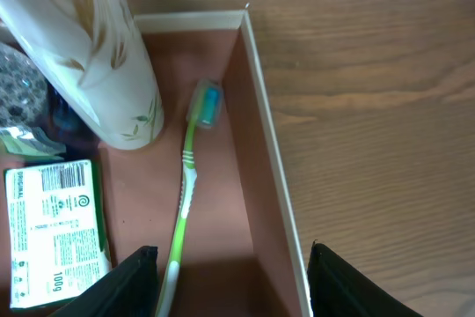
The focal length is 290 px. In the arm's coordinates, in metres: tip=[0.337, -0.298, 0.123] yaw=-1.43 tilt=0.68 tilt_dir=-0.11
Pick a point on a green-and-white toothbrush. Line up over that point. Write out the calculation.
Green-and-white toothbrush: pixel (204, 106)
Spot straight below the gripper: (191, 235)
Error right in the image ≈ 0.006 m
Error up in the image ≈ 0.102 m
Image right, in the arm's axes = (cos(yaw), sin(yaw)) = (cos(-1.43), sin(-1.43)) = (0.140, -0.990)
Image up, in the arm's axes = (-sin(yaw), cos(yaw)) = (0.990, 0.140)
Move = error right × image right + error up × image up = 0.006 × (0.140, -0.990) + 0.102 × (0.990, 0.140) = (0.102, 0.008) m
Goal = tip + move = (0.337, -0.298) + (0.102, 0.008) = (0.439, -0.290) m
Length of the move = √(0.102² + 0.008²) = 0.102 m
Lined up to begin with (within 0.02 m)? 0.102 ≥ 0.02, so no
